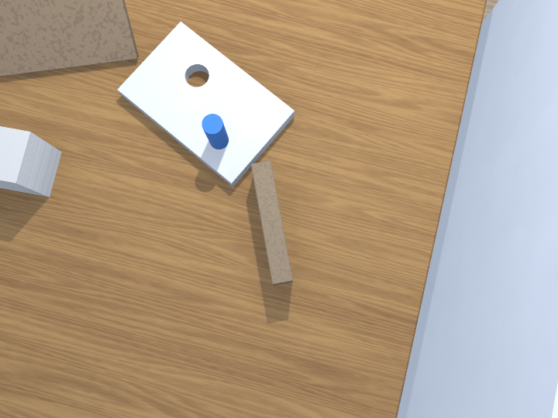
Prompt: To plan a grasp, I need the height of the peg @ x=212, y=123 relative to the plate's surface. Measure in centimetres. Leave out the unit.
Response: 5

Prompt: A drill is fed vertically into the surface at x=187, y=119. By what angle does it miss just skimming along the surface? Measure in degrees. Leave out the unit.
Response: 90

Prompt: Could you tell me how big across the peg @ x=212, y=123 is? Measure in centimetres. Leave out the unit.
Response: 2

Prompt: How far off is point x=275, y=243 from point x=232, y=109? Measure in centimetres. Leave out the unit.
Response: 15

